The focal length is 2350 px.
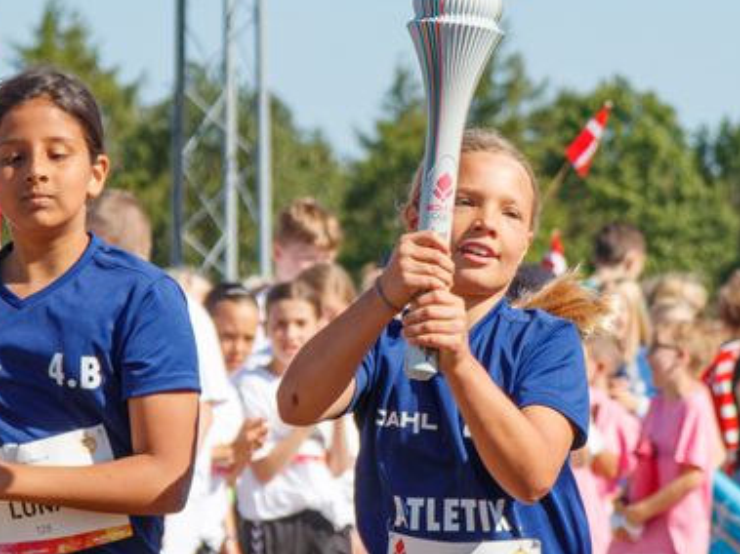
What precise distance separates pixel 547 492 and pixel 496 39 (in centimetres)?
94

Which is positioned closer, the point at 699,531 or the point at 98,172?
the point at 98,172

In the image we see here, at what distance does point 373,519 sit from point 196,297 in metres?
4.87

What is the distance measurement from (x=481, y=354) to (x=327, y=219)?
5766 mm

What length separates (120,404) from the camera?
5330 mm

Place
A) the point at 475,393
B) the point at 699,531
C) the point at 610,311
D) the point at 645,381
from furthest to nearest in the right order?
the point at 645,381, the point at 699,531, the point at 610,311, the point at 475,393

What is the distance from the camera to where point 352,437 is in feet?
30.4

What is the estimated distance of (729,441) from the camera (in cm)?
1274

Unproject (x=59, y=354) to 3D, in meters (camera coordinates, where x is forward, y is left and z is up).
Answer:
(5.30, 0.69, -0.17)

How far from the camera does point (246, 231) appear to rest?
66.6m

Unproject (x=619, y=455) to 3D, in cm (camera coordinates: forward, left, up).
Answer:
(1123, -120, -86)

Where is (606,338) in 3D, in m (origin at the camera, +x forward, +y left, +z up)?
(11.19, -1.13, -0.29)

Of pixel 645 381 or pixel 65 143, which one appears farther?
pixel 645 381

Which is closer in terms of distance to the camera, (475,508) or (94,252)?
(475,508)

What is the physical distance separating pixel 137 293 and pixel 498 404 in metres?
1.24

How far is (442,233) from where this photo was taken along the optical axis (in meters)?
4.28

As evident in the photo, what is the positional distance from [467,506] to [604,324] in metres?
0.87

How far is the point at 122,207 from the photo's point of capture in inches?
315

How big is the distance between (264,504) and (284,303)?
79 cm

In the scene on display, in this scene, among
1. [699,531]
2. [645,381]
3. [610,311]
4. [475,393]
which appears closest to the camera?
[475,393]

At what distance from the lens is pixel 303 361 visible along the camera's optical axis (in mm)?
4597

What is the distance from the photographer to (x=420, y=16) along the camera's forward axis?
4.25 meters

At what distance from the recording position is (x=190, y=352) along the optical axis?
17.7ft
